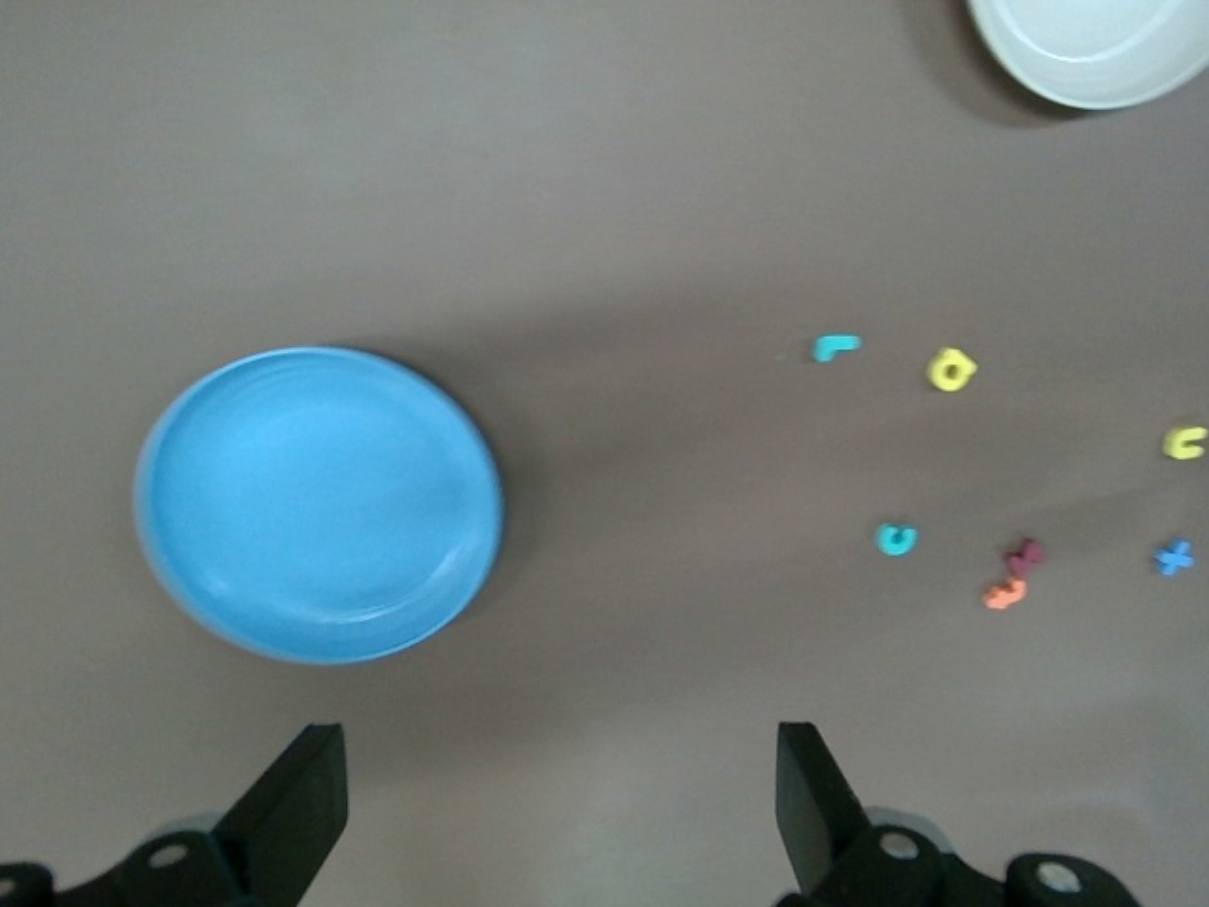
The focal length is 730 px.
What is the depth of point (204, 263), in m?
0.39
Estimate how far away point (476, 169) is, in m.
0.40
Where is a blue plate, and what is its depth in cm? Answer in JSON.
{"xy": [322, 501], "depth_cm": 44.1}
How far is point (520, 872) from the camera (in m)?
0.56
